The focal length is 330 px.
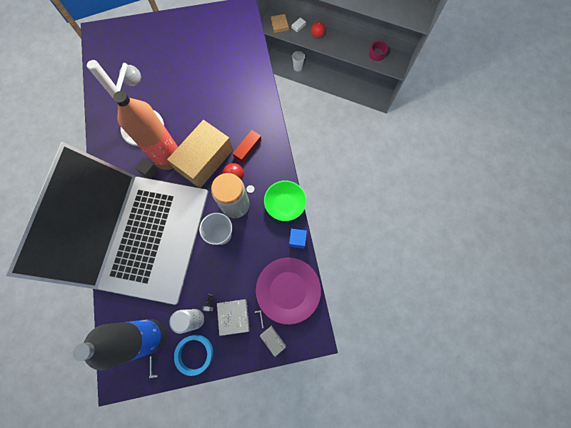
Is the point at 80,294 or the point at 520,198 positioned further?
the point at 520,198

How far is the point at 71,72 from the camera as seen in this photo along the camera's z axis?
2.17 meters

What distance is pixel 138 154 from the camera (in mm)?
1031

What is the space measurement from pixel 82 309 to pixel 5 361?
0.44 m

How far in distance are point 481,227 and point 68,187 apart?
2.01 meters

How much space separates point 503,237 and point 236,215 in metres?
1.69

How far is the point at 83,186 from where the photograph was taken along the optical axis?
0.88 metres

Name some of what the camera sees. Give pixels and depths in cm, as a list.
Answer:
- laptop (109,230): 93.4 cm
- bottle (145,129): 79.9 cm
- plate (288,290): 91.7 cm
- bowl (285,200): 98.7 cm

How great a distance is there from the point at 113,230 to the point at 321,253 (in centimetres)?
116.2

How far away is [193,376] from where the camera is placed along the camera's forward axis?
0.86m

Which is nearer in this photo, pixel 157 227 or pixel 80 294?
pixel 157 227

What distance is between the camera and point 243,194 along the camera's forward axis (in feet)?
2.80

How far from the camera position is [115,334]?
2.151 ft

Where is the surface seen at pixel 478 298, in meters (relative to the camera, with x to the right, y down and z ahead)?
(1.060, 0.464, 1.789)

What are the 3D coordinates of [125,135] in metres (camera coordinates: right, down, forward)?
(-0.506, -0.248, 1.033)

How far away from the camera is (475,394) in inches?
65.42

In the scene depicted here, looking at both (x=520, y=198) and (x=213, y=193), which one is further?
(x=520, y=198)

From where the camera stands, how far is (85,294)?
1787 mm
